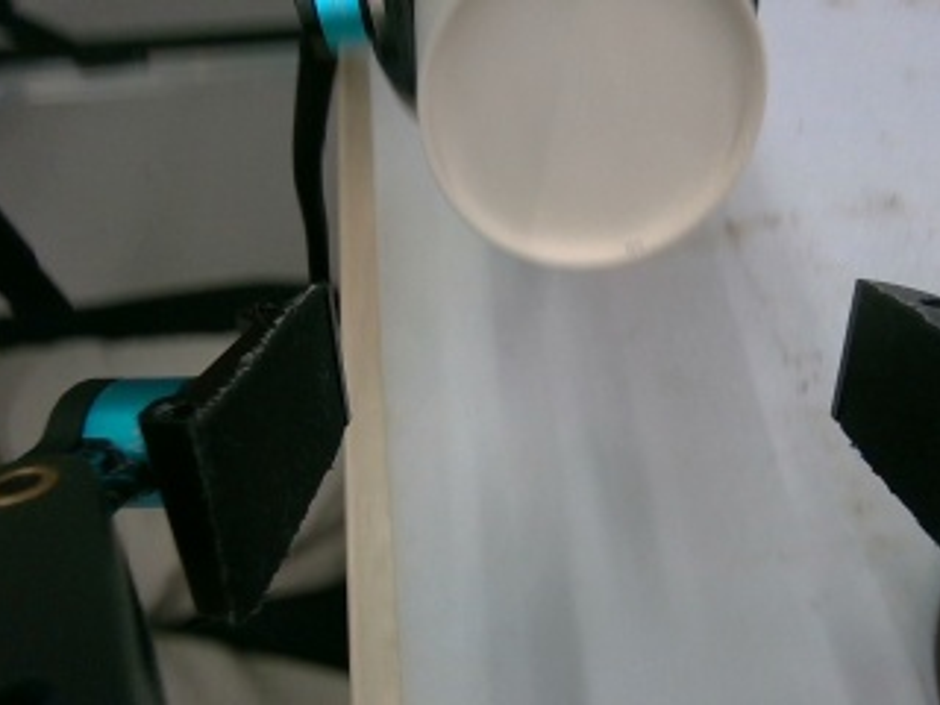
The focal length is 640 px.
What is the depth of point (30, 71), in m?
1.242
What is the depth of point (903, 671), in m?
0.176
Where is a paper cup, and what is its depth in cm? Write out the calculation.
Position in the image: (588, 104)
Edge pixels: (424, 133), (756, 133)
Size in pixels = 756 − 424 = 332 px
Physical size ≈ 7.3 cm
Distance from the camera = focal length × physical size ÷ size in pixels = 640 × 7.3 ÷ 332 = 14.1 cm
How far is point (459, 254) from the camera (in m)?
0.253
